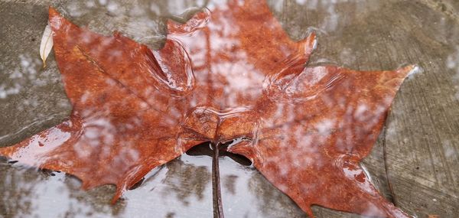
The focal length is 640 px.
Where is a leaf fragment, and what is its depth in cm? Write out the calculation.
Location: (46, 43)
Endpoints: (43, 67), (48, 23)
Size in the image = √((48 - 43)² + (67 - 23)²) = 44 px
Actual size ≈ 2.1 cm
Distance = focal length × actual size / size in the image = 640 × 2.1 / 44 = 30.5 cm
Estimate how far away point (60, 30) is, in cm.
28.6
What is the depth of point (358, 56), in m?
0.305
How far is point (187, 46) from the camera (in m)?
0.287
